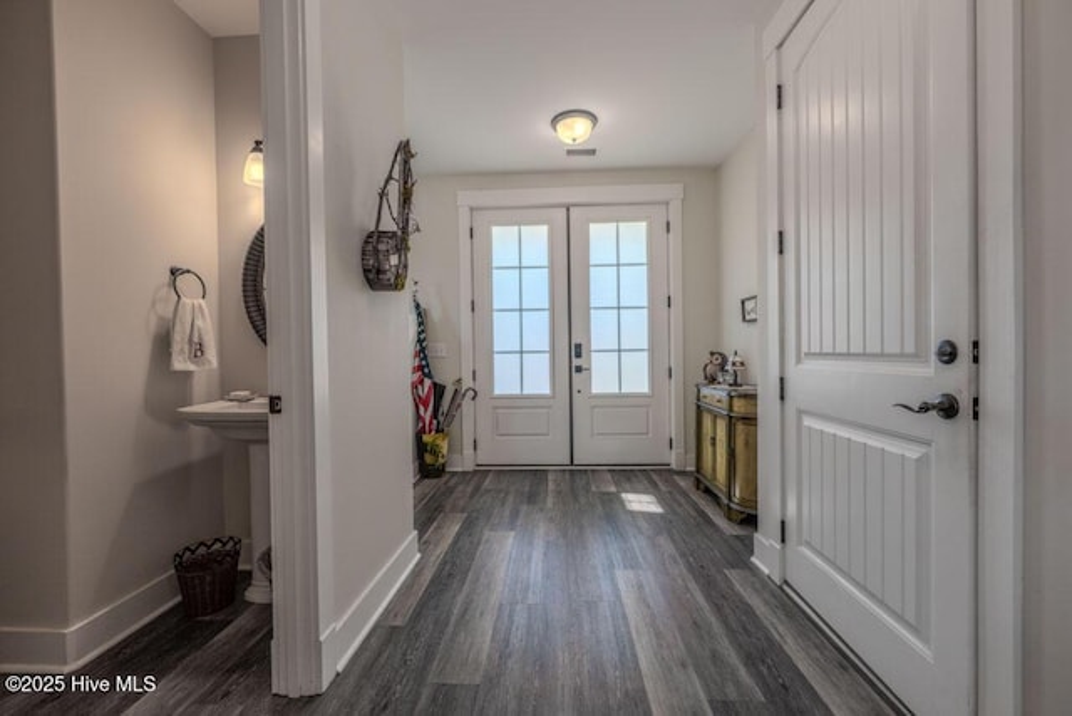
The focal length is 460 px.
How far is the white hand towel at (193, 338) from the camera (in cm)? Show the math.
Opposite edges: (193, 298), (193, 371)
Physical size ≈ 30.9 cm
Size in the image = 371 - 298 = 73 px
Distance from the camera = focal length · physical size / size in the image = 460 · 30.9 / 73 = 194.7 cm
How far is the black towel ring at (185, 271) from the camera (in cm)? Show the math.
Opposite edges: (170, 283), (205, 283)
Physical size ≈ 15.3 cm
Size in the image = 205 - 170 = 35 px
Distance from the camera = focal length · physical size / size in the image = 460 · 15.3 / 35 = 201.1 cm
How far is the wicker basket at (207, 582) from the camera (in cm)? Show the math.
Opposite edges: (207, 539), (207, 616)
Physical size ≈ 30.9 cm
Size in the image = 616 - 539 = 77 px
Distance from the camera = focal length · physical size / size in the image = 460 · 30.9 / 77 = 184.6 cm
